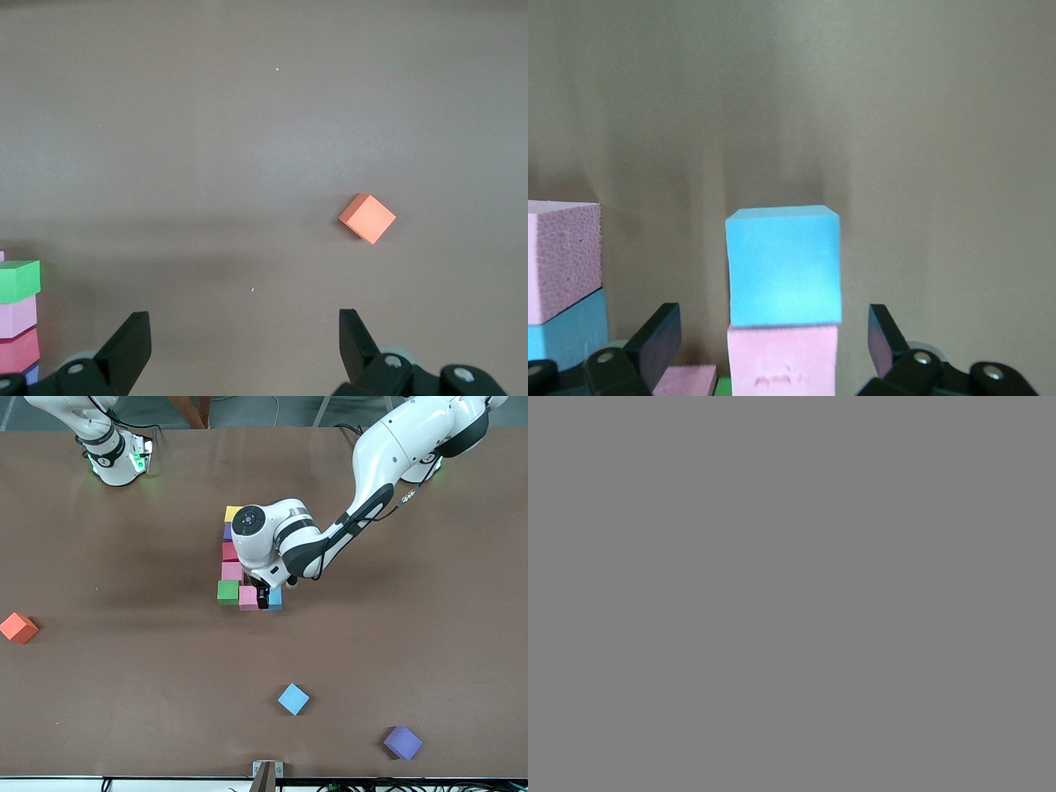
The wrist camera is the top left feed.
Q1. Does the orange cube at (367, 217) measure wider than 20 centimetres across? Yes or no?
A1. No

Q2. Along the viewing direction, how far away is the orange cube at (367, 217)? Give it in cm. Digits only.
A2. 53.0

